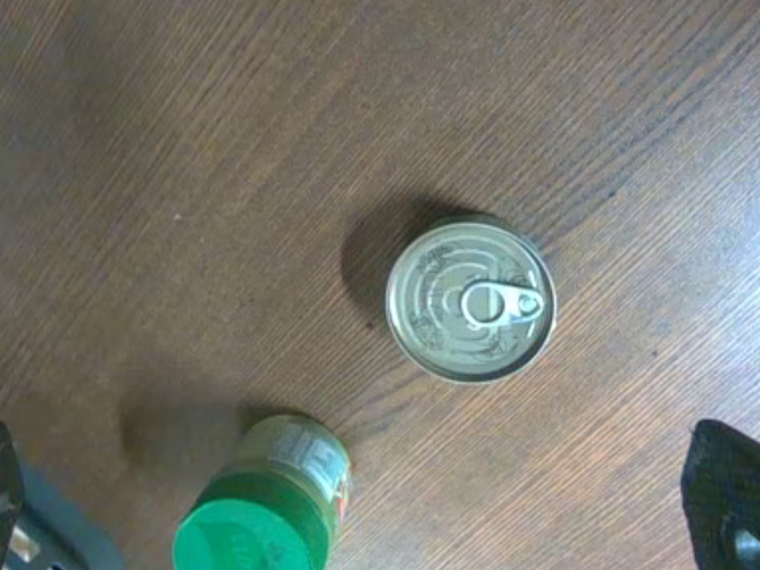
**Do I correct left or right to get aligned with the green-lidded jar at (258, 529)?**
left

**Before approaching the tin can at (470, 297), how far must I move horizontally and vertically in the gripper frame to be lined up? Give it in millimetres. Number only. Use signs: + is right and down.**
(50, 82)

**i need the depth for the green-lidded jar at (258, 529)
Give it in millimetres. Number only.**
274

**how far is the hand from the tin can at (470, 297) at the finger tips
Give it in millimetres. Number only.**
203

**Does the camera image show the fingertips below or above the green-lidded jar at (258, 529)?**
above

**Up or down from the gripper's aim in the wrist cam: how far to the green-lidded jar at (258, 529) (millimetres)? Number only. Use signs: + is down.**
163

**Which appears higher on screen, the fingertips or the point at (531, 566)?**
the fingertips

